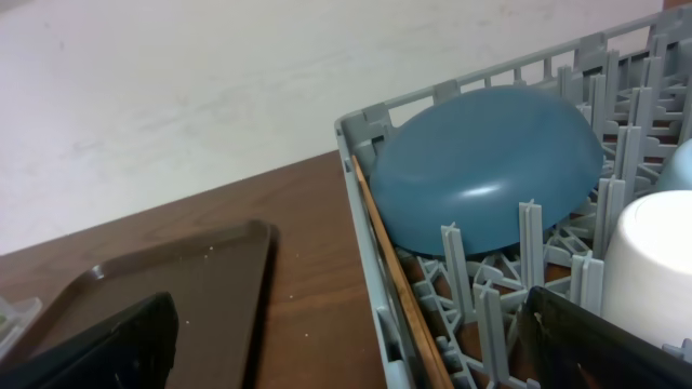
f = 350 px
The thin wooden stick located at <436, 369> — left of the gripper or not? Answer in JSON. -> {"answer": false}
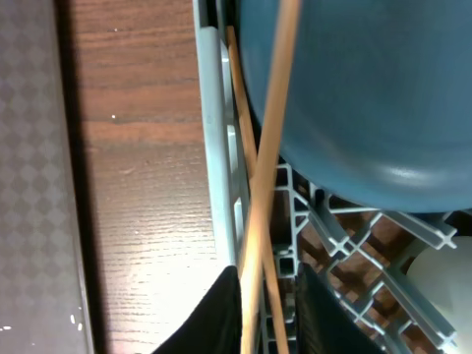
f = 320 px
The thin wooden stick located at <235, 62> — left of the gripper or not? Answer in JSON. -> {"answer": true}
